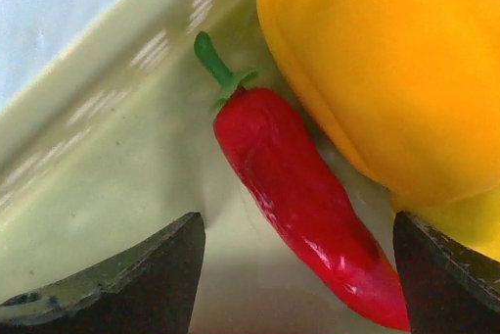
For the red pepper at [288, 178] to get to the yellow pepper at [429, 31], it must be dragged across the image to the right.
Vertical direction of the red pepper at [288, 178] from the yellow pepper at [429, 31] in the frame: down
